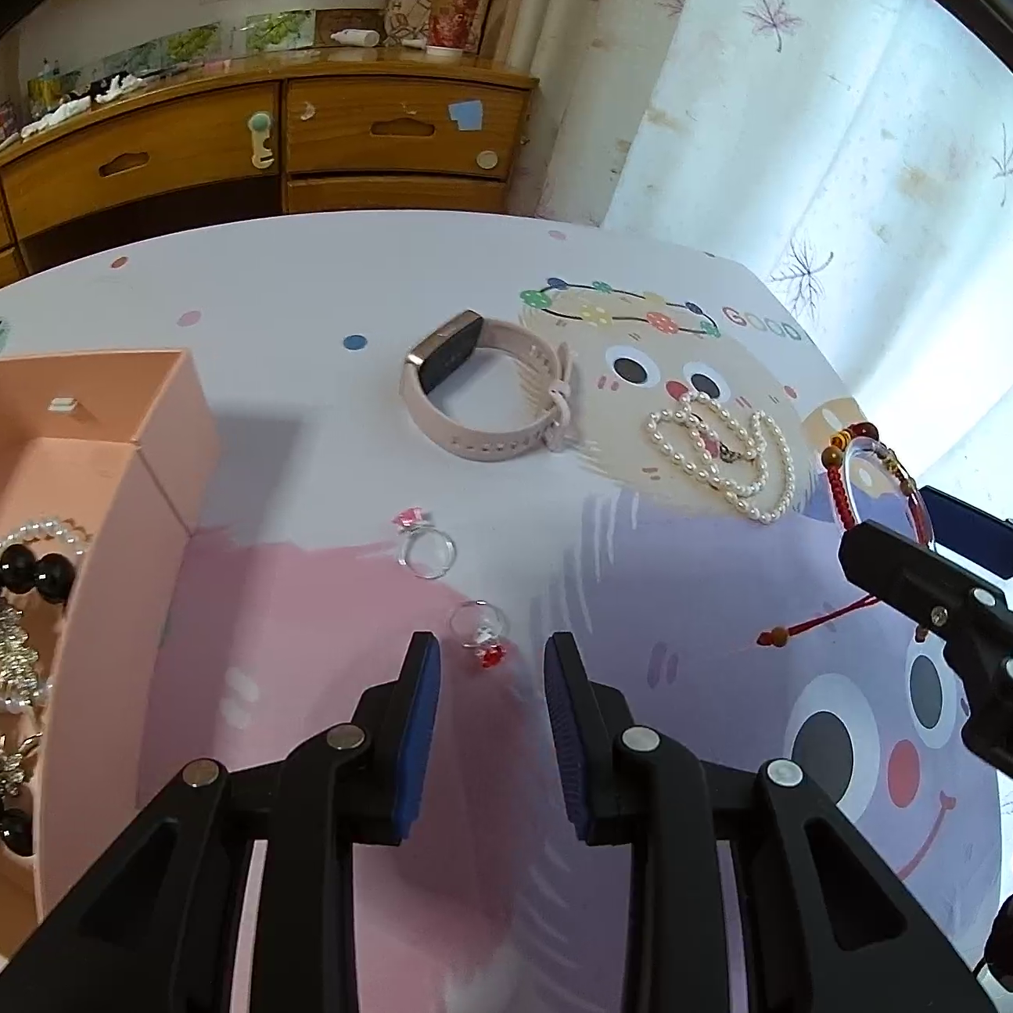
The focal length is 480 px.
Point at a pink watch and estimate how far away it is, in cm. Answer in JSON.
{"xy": [546, 368], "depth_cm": 18.9}
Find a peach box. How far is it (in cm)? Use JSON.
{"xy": [141, 467], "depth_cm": 10.0}
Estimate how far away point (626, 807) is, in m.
0.07
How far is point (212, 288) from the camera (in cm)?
19.8
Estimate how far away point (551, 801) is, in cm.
11.9
